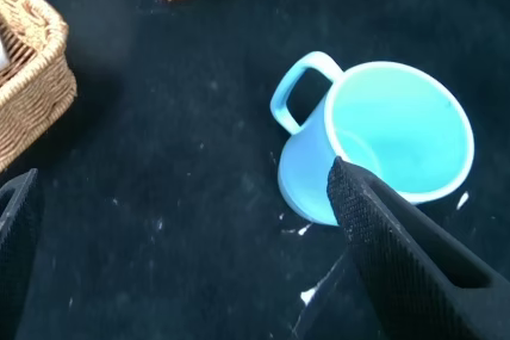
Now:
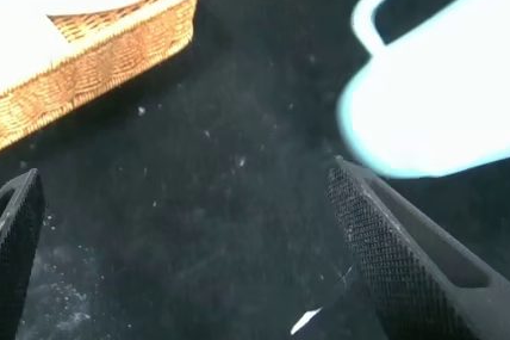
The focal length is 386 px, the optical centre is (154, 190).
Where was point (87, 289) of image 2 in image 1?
out of view
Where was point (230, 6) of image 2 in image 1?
[114, 45]
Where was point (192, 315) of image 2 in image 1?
out of view
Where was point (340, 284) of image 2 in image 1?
[291, 338]
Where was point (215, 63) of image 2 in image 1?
[108, 116]
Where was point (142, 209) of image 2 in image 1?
[57, 309]
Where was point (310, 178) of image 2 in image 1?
[237, 224]
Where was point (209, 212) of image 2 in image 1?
[133, 294]
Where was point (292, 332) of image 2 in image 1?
out of view
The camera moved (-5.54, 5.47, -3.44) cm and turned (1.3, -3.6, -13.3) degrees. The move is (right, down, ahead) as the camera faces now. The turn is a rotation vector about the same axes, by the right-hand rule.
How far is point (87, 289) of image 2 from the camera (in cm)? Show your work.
Match in image 1: out of view, so can't triangulate
Depth: about 26.8 cm
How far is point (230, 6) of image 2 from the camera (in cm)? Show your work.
Match in image 1: (114, 45)
Lens distortion: small
Without the rotation = (114, 45) rotated by (-1.3, 3.6, 13.3) degrees = (171, 53)
Disparity in x = 171 - 230 = -59 px
Pixels from centre = 171 - 154 = 17 px
Depth = (focal length * move right - pixels from centre * move ahead) / disparity = (386 * (-5.54) - 17 * (-3.44)) / (-59) = (-2138.44 - (-58.48)) / (-59) = -2079.96 / (-59) = 35.3 cm
